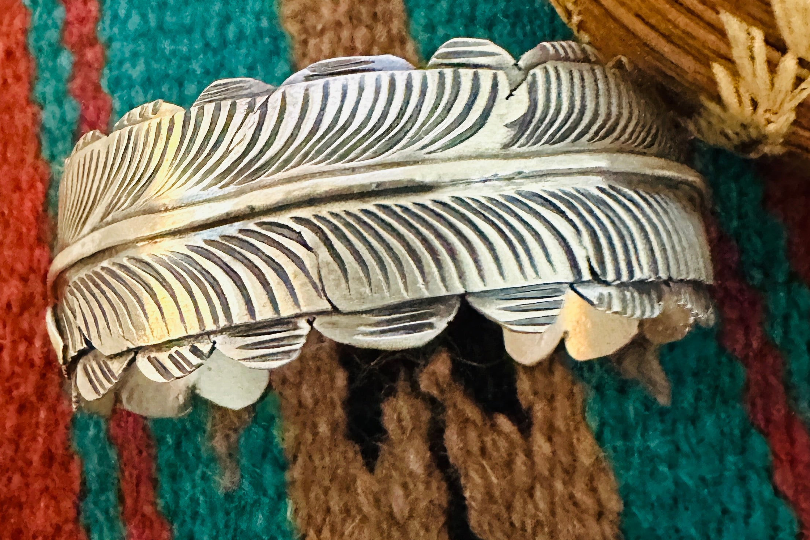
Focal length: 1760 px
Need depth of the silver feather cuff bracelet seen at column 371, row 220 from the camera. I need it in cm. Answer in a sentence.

The distance between the lens and the silver feather cuff bracelet seen at column 371, row 220 is 16.7 cm.

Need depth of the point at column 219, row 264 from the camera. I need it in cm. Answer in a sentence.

The distance between the lens and the point at column 219, row 264 is 16.8 cm.

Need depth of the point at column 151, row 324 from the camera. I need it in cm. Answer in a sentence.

The distance between the lens and the point at column 151, row 324 is 17.1 cm.

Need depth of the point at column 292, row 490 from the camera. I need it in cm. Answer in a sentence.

The distance between the lens and the point at column 292, row 490 is 20.3 cm.

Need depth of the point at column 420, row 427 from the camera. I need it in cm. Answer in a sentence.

The distance between the lens and the point at column 420, row 427 is 20.2 cm.

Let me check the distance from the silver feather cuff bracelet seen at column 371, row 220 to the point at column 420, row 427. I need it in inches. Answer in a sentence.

The actual distance between the silver feather cuff bracelet seen at column 371, row 220 and the point at column 420, row 427 is close to 1.7 in.

